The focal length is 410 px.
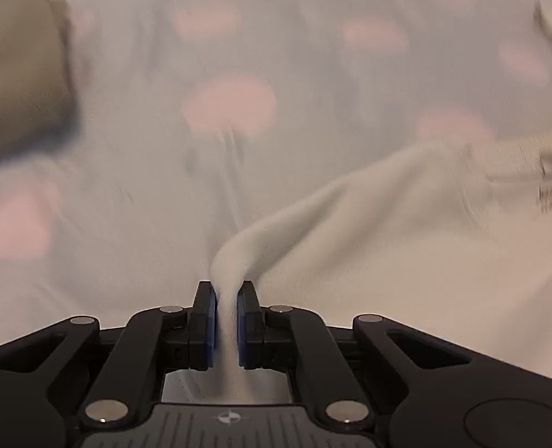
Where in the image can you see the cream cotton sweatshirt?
(418, 256)

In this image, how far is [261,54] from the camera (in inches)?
14.51

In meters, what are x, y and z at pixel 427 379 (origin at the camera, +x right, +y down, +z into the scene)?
(0.029, 0.030, 0.071)

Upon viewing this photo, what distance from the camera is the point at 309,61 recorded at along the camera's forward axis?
1.193ft

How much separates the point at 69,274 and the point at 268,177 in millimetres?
146

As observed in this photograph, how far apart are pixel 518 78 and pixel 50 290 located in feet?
1.54

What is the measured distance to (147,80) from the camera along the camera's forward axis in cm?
34.3

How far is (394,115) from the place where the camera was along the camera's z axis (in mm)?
320

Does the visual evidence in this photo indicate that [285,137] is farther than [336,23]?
No

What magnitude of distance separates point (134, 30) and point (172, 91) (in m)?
0.14

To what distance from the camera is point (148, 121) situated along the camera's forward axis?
31.0cm

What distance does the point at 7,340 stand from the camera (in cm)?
20.3

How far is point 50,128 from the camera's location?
30.3 centimetres

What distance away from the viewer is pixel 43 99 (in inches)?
10.51

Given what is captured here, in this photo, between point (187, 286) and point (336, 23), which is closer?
point (187, 286)

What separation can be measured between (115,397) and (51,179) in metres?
0.26

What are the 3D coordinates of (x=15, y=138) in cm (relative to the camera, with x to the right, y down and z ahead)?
(-21.0, -6.8, 28.0)

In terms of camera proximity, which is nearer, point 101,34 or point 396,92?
point 396,92
